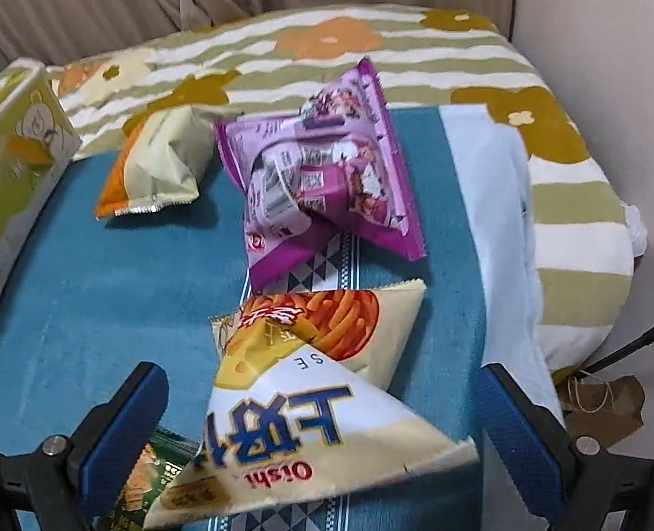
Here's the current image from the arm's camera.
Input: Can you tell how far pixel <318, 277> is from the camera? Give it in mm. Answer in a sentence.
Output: The distance between the lens and pixel <318, 277> is 215 mm.
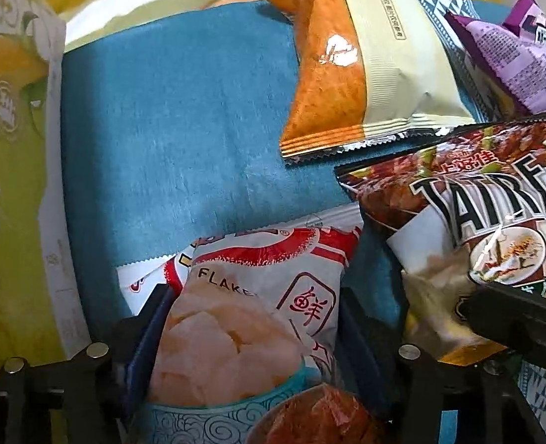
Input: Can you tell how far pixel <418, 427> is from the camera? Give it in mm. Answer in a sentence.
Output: The distance between the lens and pixel <418, 427> is 48 mm.
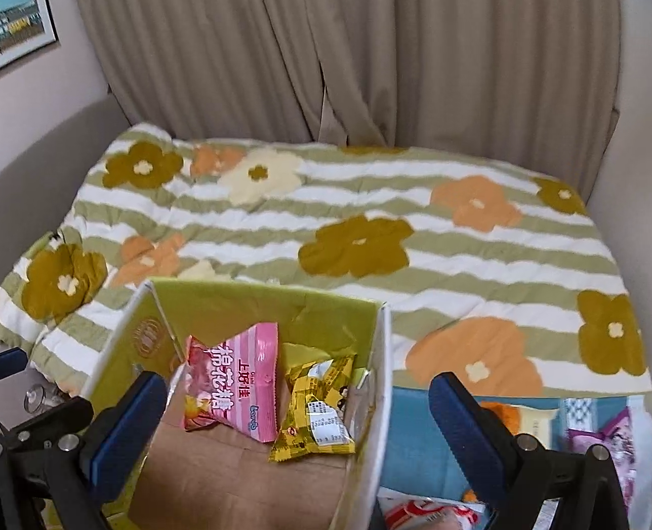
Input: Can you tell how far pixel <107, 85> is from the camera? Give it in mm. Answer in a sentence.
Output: The distance between the lens and pixel <107, 85> is 998 mm.
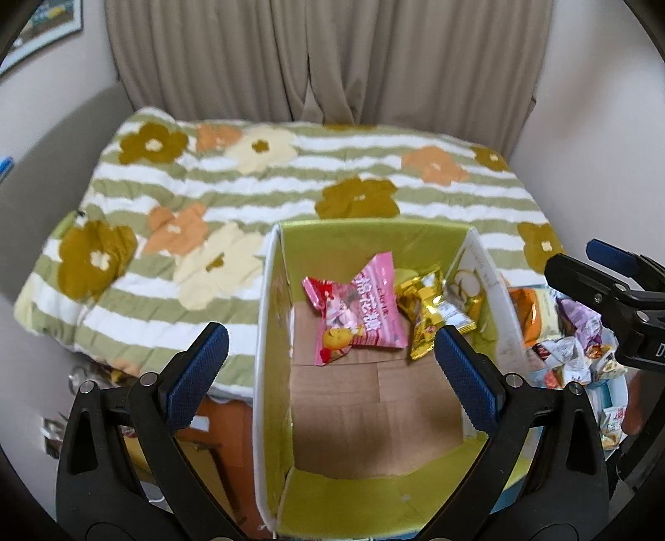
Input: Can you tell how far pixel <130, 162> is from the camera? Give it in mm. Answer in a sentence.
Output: The distance between the lens and pixel <130, 162> is 647 mm.
